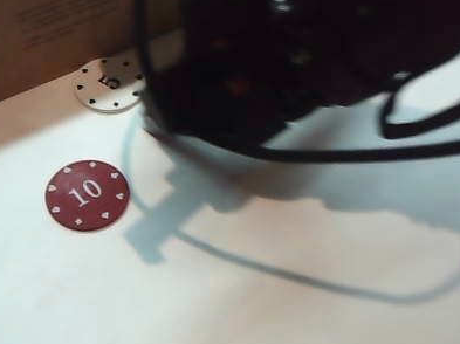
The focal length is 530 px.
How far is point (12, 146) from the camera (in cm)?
26.1
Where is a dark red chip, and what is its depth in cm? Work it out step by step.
Position in the image: (87, 193)
Endpoints: (45, 195), (129, 195)
Span in pixels = 129 - 45 = 84 px
Real span ≈ 3.9 cm
Distance = focal length · real span / span in pixels = 530 · 3.9 / 84 = 24.6 cm
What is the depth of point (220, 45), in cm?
18.4
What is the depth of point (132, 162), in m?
0.256
